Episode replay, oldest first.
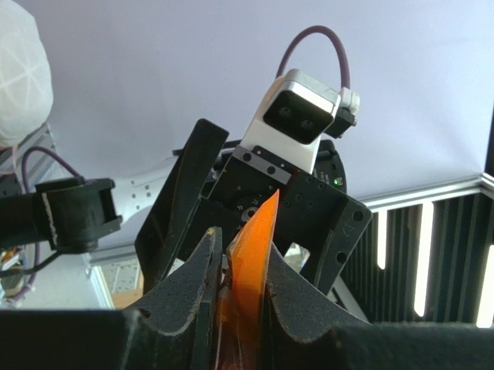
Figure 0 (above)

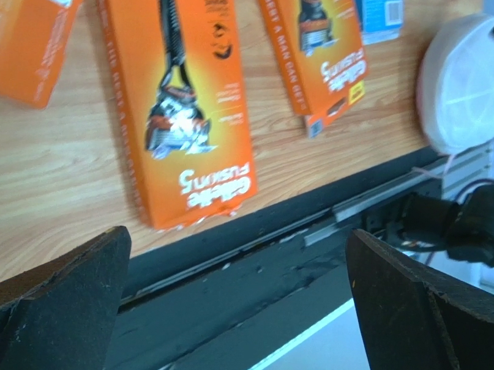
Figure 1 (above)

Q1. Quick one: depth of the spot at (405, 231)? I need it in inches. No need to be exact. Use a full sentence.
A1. Looking through the camera, the spot at (405, 231) is about 21 in away.

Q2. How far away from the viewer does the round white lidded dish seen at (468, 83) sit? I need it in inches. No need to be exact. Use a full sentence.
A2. The round white lidded dish seen at (468, 83) lies at roughly 19 in from the camera.

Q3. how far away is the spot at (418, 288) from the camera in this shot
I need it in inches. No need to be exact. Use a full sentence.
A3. Seen from the camera, the spot at (418, 288) lies at a depth of 4 in.

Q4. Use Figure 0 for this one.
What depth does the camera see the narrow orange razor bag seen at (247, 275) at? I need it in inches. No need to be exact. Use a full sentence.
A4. The narrow orange razor bag seen at (247, 275) lies at roughly 4 in from the camera.

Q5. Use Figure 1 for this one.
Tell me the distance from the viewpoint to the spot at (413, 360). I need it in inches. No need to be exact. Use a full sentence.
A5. The spot at (413, 360) lies at roughly 4 in from the camera.

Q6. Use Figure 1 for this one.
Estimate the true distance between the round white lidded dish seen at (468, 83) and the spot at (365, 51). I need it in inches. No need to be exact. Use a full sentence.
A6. In the real scene, the round white lidded dish seen at (468, 83) and the spot at (365, 51) are separated by 5 in, point to point.

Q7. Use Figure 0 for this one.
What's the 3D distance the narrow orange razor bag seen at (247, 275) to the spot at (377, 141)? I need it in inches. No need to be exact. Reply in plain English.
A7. Straight-line distance, the narrow orange razor bag seen at (247, 275) to the spot at (377, 141): 32 in.

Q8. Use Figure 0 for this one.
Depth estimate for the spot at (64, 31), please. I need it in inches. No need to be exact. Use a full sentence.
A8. By my estimate, the spot at (64, 31) is 26 in from the camera.

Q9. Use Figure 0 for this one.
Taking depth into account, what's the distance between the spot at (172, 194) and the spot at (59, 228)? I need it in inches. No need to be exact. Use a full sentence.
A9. The distance of the spot at (172, 194) from the spot at (59, 228) is about 9 in.

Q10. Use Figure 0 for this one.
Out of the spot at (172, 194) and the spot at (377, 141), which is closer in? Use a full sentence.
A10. Comparing how far the spot at (172, 194) and the spot at (377, 141) are from the camera, the nearer is the spot at (172, 194).

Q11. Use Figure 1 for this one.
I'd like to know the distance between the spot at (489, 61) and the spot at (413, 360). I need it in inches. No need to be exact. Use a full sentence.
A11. The distance from the spot at (489, 61) to the spot at (413, 360) is 20 in.

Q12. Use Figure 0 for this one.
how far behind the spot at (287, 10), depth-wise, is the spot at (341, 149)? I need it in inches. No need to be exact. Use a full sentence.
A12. The front-to-back separation from the spot at (287, 10) back to the spot at (341, 149) is 5 in.

